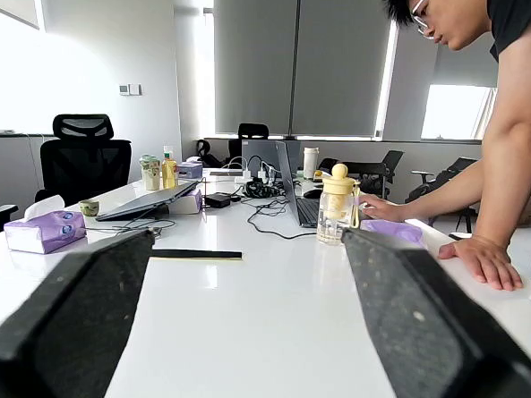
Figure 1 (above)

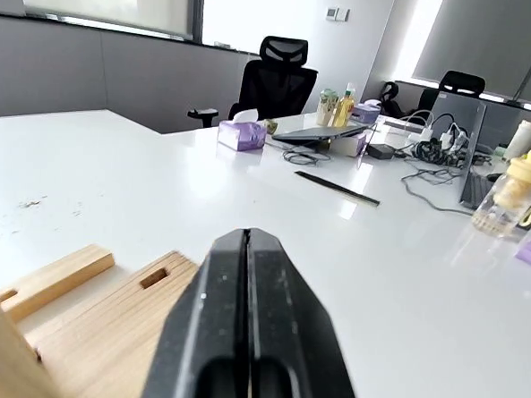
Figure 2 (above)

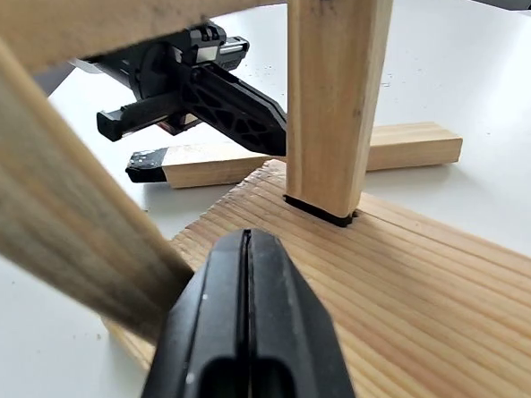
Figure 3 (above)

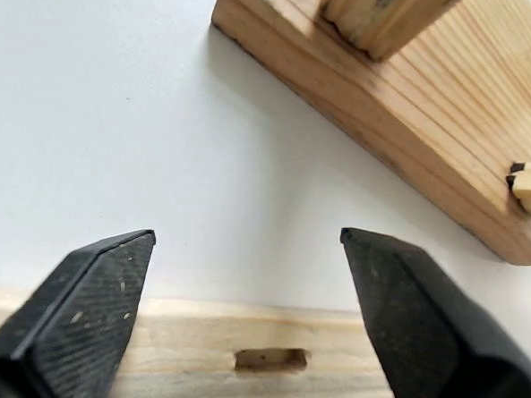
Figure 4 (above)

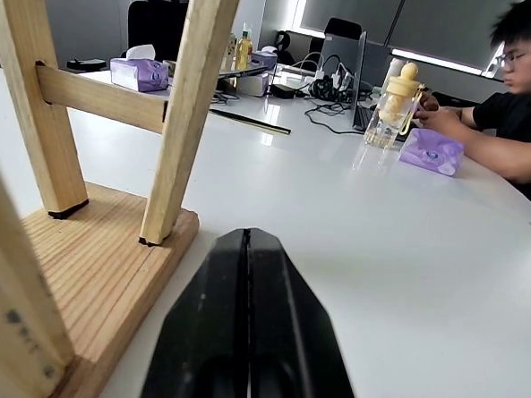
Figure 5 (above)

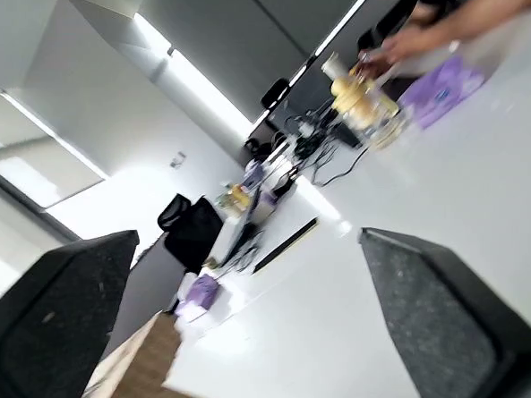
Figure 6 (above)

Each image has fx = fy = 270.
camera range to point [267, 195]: 99.5 cm
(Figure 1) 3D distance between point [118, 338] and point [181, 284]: 40.5 cm
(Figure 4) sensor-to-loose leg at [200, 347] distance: 9.7 cm
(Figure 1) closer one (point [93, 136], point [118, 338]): Point [118, 338]
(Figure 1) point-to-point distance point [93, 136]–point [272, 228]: 132.1 cm
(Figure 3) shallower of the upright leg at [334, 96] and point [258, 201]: The upright leg at [334, 96]
